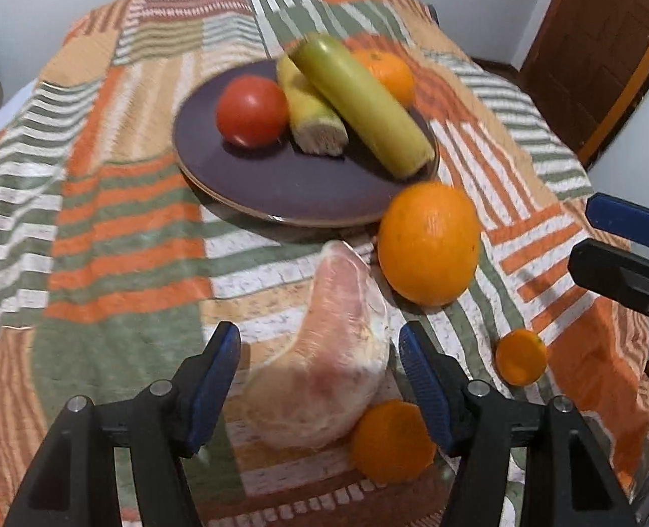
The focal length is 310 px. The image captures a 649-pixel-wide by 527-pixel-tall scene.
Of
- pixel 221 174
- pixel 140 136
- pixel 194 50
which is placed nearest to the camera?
pixel 221 174

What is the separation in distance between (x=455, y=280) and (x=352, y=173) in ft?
0.337

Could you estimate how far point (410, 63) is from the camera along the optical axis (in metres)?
0.307

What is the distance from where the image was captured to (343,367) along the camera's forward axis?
0.119 metres

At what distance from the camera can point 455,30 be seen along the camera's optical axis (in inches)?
49.79

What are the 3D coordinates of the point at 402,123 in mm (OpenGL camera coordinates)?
(48, 85, -170)

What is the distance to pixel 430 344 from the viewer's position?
0.098m

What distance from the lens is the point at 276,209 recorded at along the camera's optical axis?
163mm

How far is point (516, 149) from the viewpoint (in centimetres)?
24.9

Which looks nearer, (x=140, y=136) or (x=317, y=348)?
(x=317, y=348)

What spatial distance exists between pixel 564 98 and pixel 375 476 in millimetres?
2163

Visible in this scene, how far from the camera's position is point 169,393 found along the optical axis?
7.0 centimetres

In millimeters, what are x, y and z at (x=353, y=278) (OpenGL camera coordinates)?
(14, -7, -146)

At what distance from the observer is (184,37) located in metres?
0.281

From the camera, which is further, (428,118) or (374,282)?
(428,118)

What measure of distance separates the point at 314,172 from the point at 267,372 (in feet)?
0.434

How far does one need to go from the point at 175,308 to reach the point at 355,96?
0.158 metres

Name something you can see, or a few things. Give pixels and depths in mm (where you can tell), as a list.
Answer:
- long green fruit (361, 102): 166 mm
- wooden door (607, 24)
- tomato (251, 110): 166 mm
- dark plate (301, 190): 185 mm
- cut banana (311, 117): 178 mm
